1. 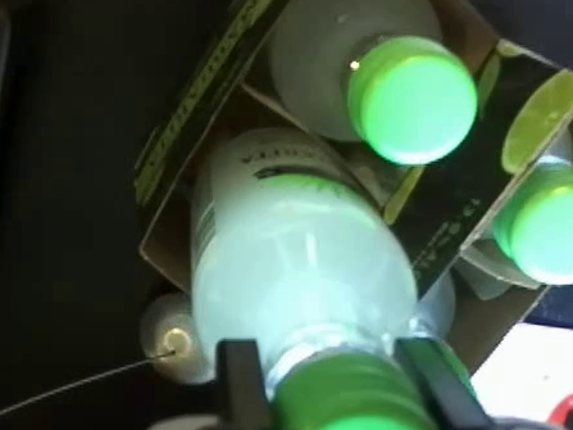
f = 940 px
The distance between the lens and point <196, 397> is 42 cm.
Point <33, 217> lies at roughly 39 cm from the camera.
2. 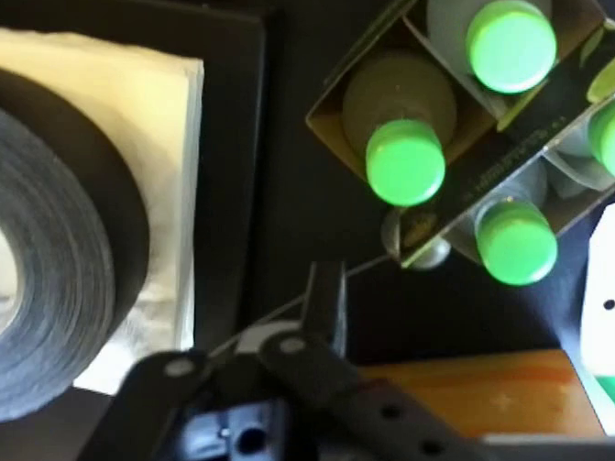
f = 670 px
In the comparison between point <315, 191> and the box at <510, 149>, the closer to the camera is the box at <510, 149>.
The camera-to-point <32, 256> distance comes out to 28 cm.
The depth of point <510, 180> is 23 cm.
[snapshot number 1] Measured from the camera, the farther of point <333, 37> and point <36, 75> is point <36, 75>.
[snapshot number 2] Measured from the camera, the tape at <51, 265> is 28 cm away.
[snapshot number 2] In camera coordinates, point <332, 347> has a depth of 13 cm.
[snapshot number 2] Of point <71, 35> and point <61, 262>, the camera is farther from point <71, 35>.
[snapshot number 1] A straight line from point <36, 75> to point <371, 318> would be 24 cm long.
